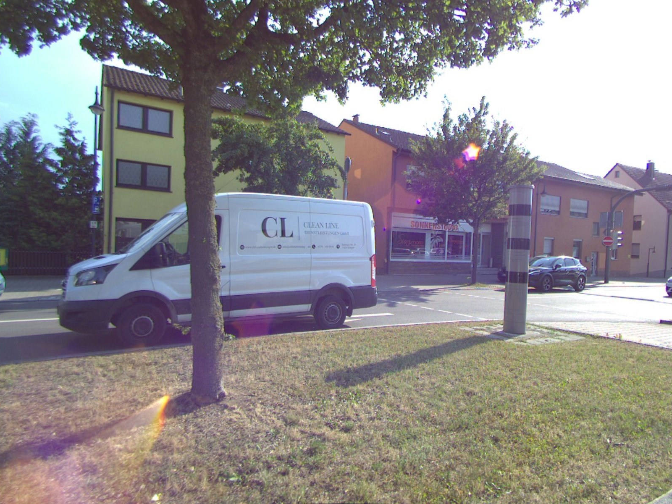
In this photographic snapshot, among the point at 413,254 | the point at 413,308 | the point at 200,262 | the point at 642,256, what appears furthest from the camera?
the point at 642,256

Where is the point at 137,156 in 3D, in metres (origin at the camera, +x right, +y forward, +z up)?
(-7.95, 16.78, 3.69)

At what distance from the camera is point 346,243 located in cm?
802

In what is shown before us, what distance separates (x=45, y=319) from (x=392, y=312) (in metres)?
7.14

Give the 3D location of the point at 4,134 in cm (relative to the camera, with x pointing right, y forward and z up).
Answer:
(-1499, 1915, 512)

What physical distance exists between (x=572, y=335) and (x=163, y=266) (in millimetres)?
7119

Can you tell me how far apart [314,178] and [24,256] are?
11.1 metres

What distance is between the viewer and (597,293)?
16.7 meters

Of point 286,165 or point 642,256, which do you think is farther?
point 642,256

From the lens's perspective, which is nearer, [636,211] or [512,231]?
[512,231]

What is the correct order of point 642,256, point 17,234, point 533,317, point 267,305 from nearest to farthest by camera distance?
point 267,305, point 533,317, point 17,234, point 642,256

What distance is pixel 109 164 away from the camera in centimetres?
1626

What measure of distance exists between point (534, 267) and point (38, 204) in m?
20.7

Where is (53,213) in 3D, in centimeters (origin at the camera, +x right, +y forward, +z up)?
(-1032, 1541, 137)

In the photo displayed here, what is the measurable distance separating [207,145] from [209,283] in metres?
1.11

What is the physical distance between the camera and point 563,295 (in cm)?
1542

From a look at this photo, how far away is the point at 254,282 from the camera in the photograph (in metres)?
7.01

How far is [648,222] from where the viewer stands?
38229 mm

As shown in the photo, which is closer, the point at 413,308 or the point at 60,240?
the point at 413,308

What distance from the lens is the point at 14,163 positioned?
52.6 ft

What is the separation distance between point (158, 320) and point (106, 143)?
12.8 metres

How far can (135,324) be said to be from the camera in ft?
20.2

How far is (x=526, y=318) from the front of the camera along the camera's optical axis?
8.61 m
